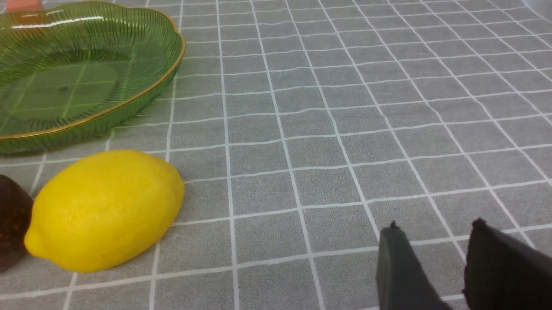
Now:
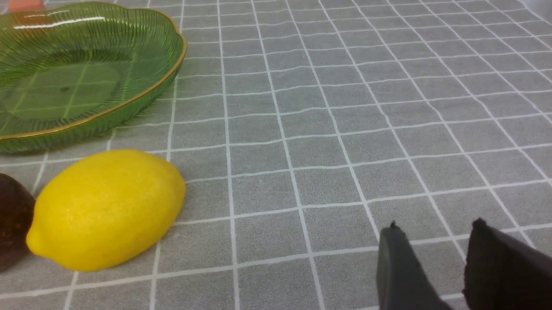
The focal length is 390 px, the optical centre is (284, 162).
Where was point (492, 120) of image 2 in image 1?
[491, 122]
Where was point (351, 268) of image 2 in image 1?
[351, 268]
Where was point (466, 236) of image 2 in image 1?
[467, 236]
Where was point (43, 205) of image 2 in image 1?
[41, 206]
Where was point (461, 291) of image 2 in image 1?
[461, 291]
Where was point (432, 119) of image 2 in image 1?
[432, 120]
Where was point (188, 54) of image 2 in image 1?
[187, 53]
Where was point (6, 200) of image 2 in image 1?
[4, 201]
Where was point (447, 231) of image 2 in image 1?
[448, 232]
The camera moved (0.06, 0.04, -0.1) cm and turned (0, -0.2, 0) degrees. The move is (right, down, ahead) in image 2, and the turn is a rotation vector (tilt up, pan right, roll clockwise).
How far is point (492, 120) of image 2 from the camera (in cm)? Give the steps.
Same point in image 1: (491, 122)
Lens distortion: small
Without the rotation = (491, 122) rotated by (0, 0.2, 0) degrees = (493, 122)
Parallax in y = 122 − 120 = 2 px, too small to triangulate
Depth by eye ≈ 35.5 cm
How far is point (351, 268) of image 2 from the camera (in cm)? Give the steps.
Same point in image 1: (351, 268)
Lens distortion: small
Without the rotation = (351, 268) rotated by (0, 0.2, 0) degrees = (352, 268)
Parallax in x = 352 − 351 = 1 px, too small to triangulate
Depth by eye ≈ 24.2 cm
